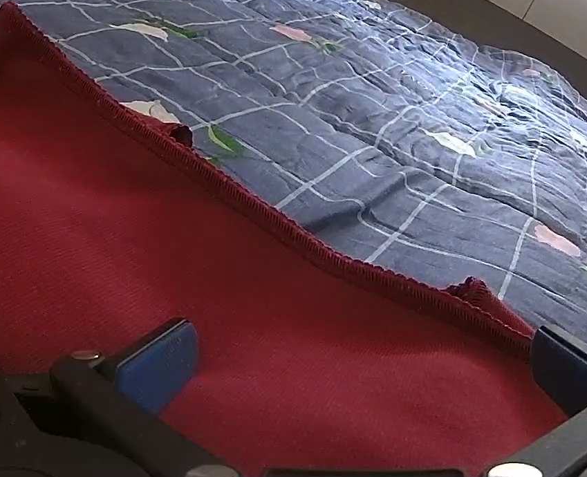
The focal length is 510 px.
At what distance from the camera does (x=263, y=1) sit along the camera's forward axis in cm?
61.8

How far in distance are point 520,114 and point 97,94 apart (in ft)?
2.035

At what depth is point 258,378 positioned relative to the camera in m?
0.138

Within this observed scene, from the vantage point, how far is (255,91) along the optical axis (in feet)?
1.210

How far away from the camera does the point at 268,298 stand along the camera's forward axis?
18.2cm

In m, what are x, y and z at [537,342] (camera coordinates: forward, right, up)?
(0.124, 0.063, -0.028)

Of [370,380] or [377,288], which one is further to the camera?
[377,288]

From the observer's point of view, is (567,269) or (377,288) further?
(567,269)

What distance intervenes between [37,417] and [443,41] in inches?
41.10

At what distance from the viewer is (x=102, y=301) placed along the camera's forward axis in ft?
0.466

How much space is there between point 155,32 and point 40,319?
317mm

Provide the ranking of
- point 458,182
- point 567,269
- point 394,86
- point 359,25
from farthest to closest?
point 359,25 > point 394,86 > point 458,182 > point 567,269

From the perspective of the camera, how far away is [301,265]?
202 mm

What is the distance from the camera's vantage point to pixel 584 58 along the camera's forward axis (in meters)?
1.507

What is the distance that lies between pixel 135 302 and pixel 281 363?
46 mm

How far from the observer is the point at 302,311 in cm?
18.4

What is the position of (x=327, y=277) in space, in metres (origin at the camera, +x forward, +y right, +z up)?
(0.202, 0.013, -0.015)

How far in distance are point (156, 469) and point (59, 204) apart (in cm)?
13.5

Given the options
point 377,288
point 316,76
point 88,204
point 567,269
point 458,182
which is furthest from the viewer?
point 316,76

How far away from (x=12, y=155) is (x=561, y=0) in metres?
1.720

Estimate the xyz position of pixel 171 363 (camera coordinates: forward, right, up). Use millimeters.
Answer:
(121, -30, -30)

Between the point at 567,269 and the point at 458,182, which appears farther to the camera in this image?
the point at 458,182

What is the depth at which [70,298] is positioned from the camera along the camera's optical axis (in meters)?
0.141
